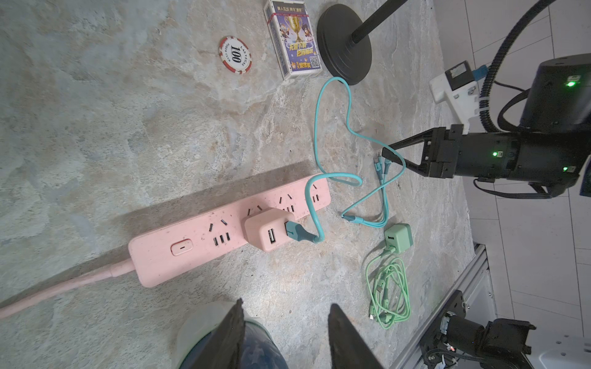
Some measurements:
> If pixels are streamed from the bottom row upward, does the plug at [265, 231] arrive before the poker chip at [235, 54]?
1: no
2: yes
2
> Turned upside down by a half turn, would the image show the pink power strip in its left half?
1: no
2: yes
1
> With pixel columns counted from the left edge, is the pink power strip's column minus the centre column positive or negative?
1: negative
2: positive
1
